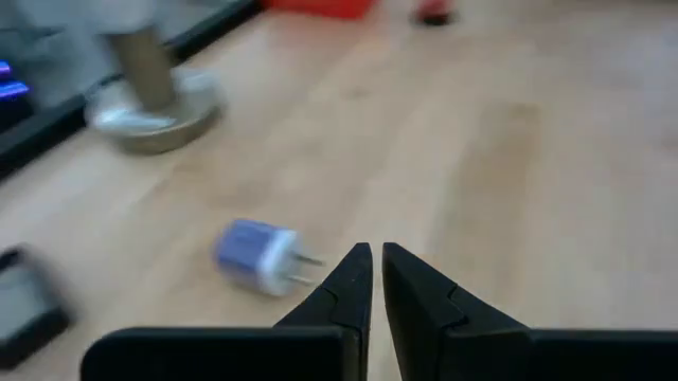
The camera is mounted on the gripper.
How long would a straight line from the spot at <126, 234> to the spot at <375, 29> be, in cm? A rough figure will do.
Around 33 centimetres, point to point.

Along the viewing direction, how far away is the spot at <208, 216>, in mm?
Maybe 219 millimetres.

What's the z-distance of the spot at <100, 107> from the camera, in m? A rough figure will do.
Approximately 0.27 metres.

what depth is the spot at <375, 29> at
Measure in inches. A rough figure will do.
15 inches from the camera.

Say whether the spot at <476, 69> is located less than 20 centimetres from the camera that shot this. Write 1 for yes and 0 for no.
0

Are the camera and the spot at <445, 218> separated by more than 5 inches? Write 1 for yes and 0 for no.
1

